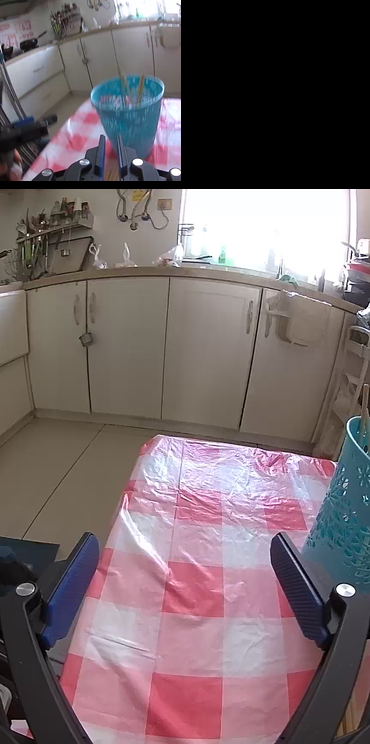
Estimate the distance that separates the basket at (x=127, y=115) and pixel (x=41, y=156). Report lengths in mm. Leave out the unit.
300
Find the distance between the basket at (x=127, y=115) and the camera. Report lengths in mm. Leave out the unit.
173
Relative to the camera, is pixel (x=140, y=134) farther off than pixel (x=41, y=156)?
no
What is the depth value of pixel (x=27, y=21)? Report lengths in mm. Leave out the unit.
1550
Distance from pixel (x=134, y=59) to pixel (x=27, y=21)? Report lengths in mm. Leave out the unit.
1754
